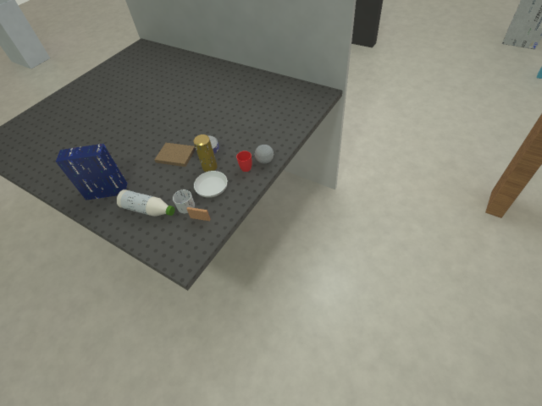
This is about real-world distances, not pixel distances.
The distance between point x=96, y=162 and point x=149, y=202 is 7.9 inches.
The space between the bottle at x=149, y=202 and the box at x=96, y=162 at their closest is 1.3 inches.
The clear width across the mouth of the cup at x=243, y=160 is 1.9 inches.
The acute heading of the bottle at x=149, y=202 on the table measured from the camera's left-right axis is 20 degrees.
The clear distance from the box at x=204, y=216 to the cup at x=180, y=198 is 0.7 inches.
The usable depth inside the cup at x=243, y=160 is 2.0 inches.
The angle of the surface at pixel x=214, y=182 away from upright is 90 degrees.
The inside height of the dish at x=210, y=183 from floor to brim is 0.7 inches.
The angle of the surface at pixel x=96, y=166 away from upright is 0 degrees.
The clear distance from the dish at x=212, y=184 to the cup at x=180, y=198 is 0.9 inches.
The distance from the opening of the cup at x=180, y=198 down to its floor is 1.9 inches.
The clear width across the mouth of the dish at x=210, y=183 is 4.2 inches.
